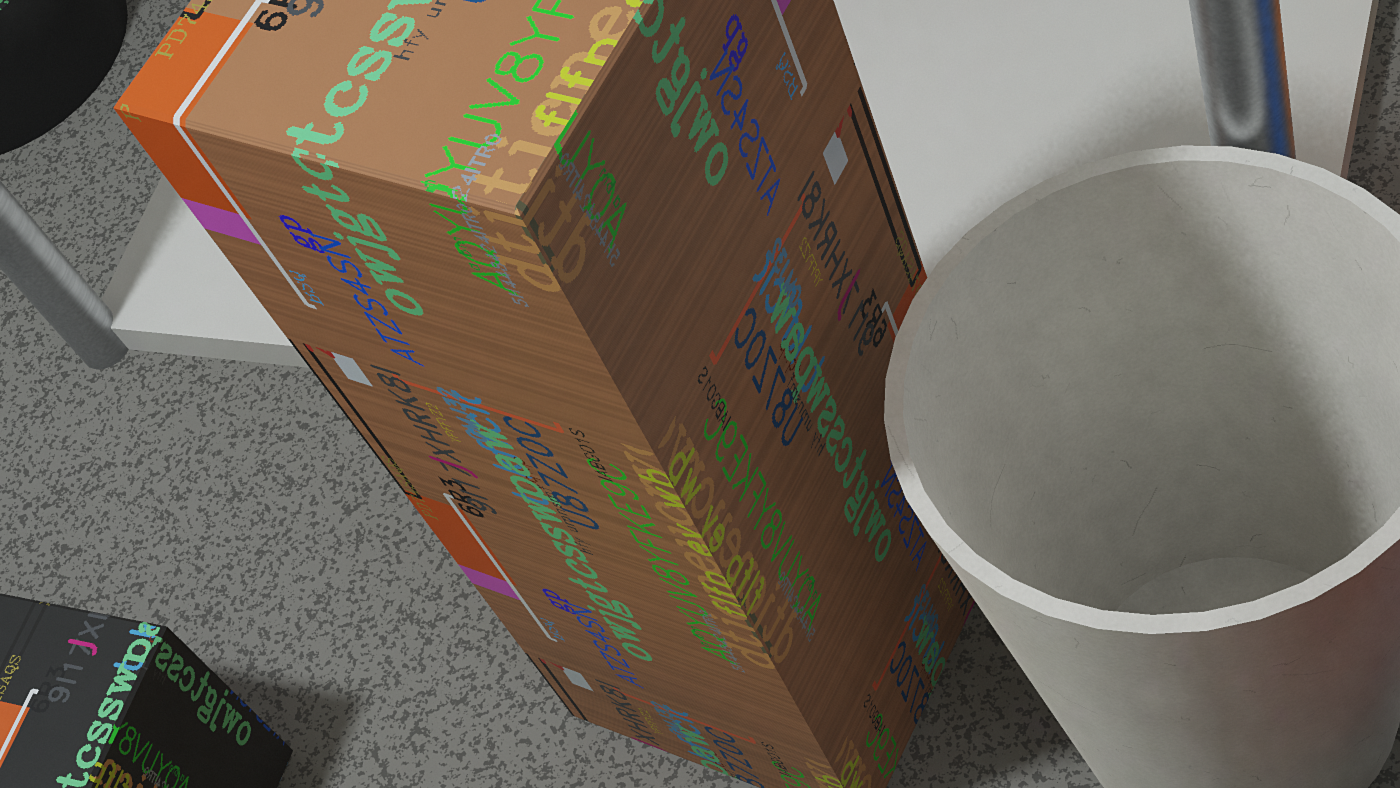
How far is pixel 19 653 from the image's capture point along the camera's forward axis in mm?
441

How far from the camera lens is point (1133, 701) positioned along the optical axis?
0.349 m

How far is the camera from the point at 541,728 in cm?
46.9

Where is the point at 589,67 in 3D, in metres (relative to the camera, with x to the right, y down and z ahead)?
(-0.014, -0.042, 0.289)

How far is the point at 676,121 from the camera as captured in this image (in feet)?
1.004

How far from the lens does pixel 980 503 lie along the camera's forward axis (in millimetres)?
385

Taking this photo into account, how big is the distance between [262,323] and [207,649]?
8.2cm

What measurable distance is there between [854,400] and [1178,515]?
0.087 m

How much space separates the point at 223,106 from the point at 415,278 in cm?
3.4

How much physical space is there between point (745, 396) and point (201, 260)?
25.1 centimetres

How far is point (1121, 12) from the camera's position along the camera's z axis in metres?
0.518

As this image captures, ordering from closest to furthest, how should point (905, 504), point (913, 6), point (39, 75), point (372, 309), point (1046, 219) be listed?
point (372, 309), point (1046, 219), point (905, 504), point (913, 6), point (39, 75)

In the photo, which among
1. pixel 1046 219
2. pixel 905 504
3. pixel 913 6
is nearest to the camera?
pixel 1046 219

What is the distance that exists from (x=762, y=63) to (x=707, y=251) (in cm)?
2.8

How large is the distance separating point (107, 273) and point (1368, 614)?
354 millimetres

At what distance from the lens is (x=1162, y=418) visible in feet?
1.348

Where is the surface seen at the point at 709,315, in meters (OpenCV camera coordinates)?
(0.001, -0.011, 0.328)

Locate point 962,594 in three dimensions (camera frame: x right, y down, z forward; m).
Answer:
(0.052, 0.040, 0.449)

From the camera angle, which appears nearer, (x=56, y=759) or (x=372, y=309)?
(x=372, y=309)

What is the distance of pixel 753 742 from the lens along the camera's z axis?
16.64 inches

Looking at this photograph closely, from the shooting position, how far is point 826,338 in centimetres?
36.4

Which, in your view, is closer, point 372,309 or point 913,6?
point 372,309
